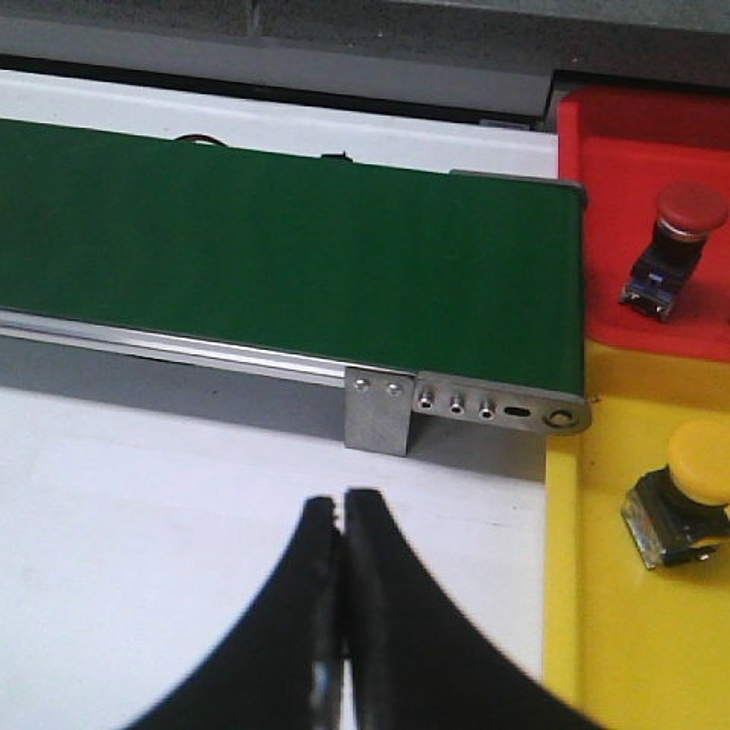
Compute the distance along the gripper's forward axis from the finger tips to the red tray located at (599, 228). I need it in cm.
roughly 40.5 cm

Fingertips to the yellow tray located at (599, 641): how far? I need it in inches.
roughly 10.4 in

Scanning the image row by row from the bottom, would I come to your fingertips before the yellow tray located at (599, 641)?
no

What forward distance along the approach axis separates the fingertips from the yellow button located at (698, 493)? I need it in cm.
roughly 16.6 cm

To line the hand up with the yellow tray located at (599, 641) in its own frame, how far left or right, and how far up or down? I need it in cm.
right 11.2 cm, down 16.8 cm

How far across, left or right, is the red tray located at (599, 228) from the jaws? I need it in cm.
right 17.1 cm

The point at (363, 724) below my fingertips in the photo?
yes

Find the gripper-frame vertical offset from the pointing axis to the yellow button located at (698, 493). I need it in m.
down 0.090 m

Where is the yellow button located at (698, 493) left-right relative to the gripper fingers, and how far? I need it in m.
right 0.141 m

